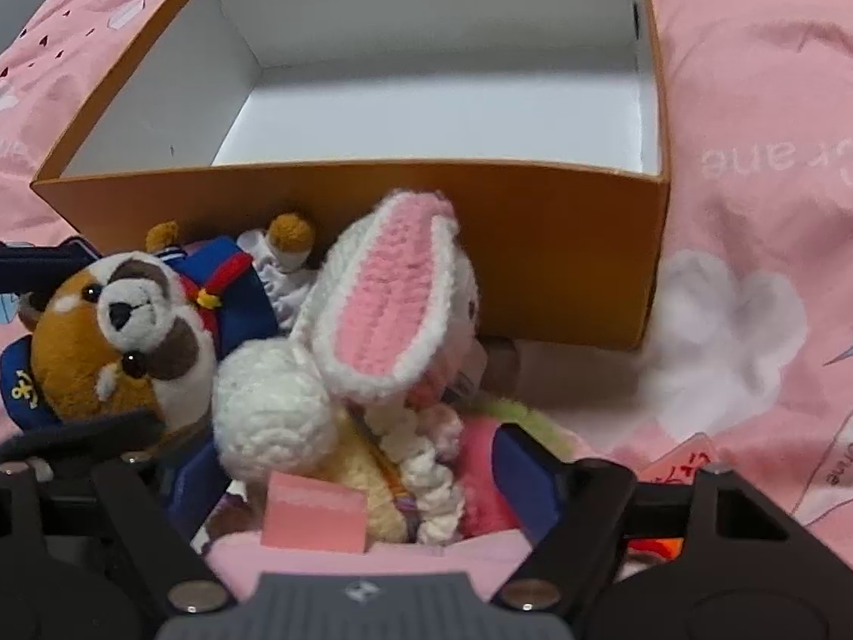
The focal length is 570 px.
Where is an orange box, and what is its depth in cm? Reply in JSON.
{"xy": [473, 51], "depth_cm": 36.5}
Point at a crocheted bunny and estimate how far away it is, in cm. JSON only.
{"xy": [385, 327], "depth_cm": 13.3}
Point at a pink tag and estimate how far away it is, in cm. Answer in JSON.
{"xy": [309, 515], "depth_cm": 11.2}
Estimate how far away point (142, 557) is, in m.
0.06
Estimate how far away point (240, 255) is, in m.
0.20
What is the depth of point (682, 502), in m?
0.08
